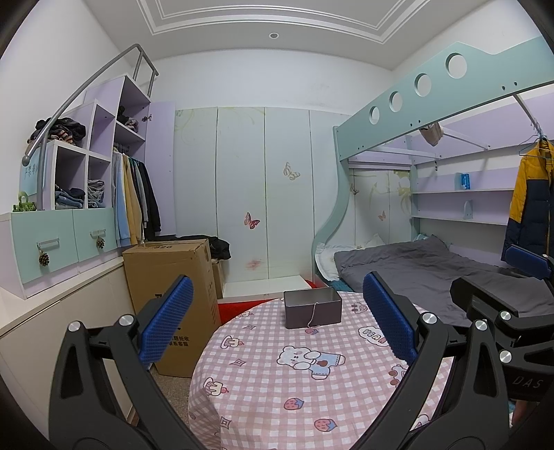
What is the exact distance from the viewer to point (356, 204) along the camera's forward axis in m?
1.837

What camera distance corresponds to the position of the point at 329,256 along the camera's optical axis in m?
1.668

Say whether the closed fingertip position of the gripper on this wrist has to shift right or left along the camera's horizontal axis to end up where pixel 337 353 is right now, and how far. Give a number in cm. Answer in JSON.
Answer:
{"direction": "right", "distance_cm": 12.1}

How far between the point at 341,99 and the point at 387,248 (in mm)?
1441

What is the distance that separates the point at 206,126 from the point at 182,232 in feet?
2.907

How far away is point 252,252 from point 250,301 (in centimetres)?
43.6

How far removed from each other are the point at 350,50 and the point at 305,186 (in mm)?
1584

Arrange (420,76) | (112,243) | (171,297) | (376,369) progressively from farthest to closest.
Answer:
(112,243) > (420,76) > (376,369) > (171,297)

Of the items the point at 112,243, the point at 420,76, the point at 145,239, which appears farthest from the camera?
the point at 145,239

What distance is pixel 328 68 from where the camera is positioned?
5.880ft

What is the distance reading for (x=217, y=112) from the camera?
5.295 feet

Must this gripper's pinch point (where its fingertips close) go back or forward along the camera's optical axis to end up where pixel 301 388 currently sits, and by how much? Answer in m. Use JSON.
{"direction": "forward", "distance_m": 0.141}

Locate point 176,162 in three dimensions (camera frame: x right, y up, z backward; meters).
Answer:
(-0.820, 0.412, -1.564)

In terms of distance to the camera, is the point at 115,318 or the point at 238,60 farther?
the point at 238,60

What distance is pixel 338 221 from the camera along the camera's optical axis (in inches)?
70.48

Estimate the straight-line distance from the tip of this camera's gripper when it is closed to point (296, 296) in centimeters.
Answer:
47.9

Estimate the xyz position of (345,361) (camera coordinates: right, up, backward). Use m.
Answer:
(0.131, -0.286, -0.329)

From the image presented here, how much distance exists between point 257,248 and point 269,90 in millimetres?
1382

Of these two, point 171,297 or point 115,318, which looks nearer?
point 171,297

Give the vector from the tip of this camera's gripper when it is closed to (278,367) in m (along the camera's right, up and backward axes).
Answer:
(0.000, -0.258, -0.201)

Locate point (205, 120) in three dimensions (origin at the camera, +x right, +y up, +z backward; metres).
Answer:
(-0.606, 0.774, -1.597)

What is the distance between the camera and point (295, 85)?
173.9 centimetres

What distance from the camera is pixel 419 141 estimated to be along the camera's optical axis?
1.772 meters

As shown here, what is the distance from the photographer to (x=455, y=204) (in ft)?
4.500

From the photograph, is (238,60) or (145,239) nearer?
(145,239)

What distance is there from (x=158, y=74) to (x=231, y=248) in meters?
1.756

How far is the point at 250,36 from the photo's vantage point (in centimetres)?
147.3
